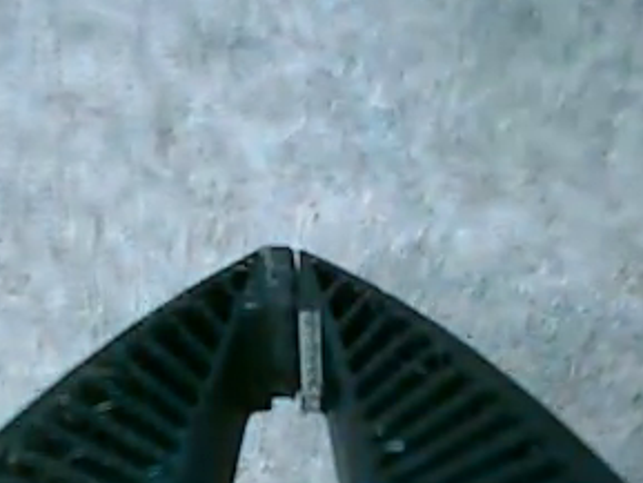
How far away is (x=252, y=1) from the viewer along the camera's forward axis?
0.150 meters

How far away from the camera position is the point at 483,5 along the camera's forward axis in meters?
0.152

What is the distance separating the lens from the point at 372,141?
0.160 m

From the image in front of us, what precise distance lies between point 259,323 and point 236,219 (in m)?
0.050

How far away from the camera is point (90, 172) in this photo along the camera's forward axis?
16.2cm

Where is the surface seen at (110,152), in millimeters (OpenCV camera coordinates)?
(-33, -14, 160)

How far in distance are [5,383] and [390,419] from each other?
0.327 ft

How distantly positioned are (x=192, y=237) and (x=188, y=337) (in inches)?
2.19

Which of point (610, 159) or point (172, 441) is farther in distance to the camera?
point (610, 159)

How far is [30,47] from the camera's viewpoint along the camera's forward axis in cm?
15.3

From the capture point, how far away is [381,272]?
0.171 metres

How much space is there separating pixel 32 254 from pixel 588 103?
0.093m

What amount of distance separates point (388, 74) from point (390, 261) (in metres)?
0.032

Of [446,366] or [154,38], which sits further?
[154,38]

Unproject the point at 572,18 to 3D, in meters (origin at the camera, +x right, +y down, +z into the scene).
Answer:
(0.039, -0.034, 0.153)

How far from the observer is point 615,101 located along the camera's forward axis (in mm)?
158

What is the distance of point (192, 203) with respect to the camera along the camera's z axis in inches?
6.47

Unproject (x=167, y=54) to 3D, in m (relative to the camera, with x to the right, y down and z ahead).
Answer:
(-0.024, -0.029, 0.154)

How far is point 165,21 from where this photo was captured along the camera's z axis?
151mm

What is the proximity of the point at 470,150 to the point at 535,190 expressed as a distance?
13mm

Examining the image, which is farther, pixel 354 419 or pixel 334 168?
pixel 334 168
